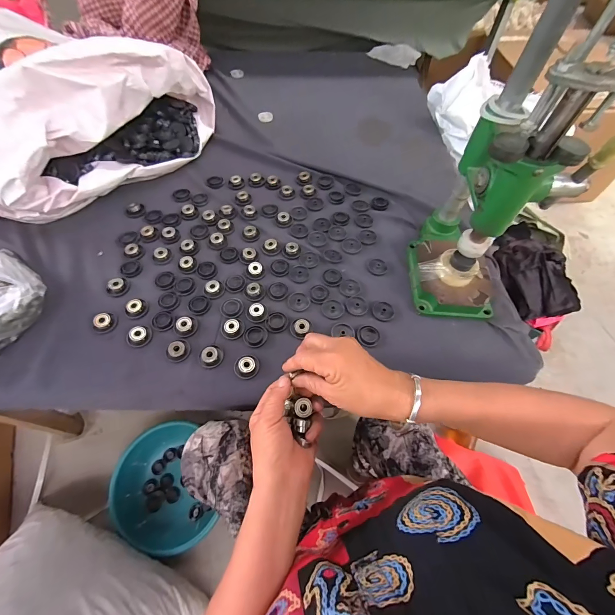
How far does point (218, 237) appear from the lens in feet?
1.765

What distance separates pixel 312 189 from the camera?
616mm

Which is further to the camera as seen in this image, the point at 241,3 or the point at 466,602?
the point at 241,3

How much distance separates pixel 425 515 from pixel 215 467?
0.828 feet

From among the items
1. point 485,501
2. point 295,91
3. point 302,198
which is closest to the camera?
point 485,501

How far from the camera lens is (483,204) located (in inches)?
14.94

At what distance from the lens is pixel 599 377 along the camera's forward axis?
980 millimetres

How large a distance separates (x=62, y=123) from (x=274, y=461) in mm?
569

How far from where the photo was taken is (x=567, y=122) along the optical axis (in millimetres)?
289

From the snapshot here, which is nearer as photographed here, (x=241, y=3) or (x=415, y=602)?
(x=415, y=602)

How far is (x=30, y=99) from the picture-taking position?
450 millimetres

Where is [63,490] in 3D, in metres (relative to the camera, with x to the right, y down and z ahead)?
(-0.592, 0.446, 0.756)

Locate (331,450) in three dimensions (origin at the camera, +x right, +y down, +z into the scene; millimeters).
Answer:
(63, 371, 808)

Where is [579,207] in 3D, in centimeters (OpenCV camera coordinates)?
(115.2, -42.5, 131.7)

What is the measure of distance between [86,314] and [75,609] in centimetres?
44.6

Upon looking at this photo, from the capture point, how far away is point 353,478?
0.775m

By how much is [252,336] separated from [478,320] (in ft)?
1.125

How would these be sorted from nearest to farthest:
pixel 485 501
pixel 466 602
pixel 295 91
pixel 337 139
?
pixel 466 602 < pixel 485 501 < pixel 337 139 < pixel 295 91

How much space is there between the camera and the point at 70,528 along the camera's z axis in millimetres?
601

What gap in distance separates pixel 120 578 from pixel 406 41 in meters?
1.440

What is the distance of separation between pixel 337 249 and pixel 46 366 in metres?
0.461

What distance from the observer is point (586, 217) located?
1316mm
